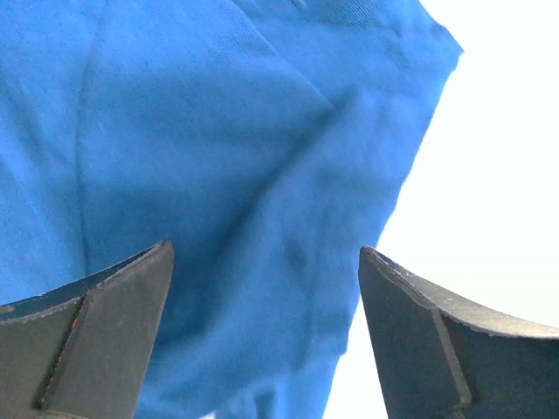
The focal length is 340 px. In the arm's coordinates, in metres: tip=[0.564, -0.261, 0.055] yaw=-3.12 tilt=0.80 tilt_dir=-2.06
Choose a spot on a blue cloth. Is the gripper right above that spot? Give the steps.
Blue cloth: pixel (247, 131)
Where the gripper would land: (242, 236)
Error right in the picture ≈ 0.002 m
Error up in the picture ≈ 0.052 m
Picture right, in the arm's axes = (cos(yaw), sin(yaw)) = (cos(-3.12), sin(-3.12)) = (-1.000, -0.022)
Picture up, in the arm's axes = (-sin(yaw), cos(yaw)) = (0.022, -1.000)
Move = error right * picture right + error up * picture up = 0.002 * (-1.000, -0.022) + 0.052 * (0.022, -1.000) = (-0.001, -0.052) m
Target = tip + move = (0.564, -0.261) + (-0.001, -0.052) = (0.563, -0.313) m
Length of the move = sqrt((-0.001)^2 + (-0.052)^2) = 0.052 m
Lined up (within 0.02 m)? 0.052 >= 0.02, so no
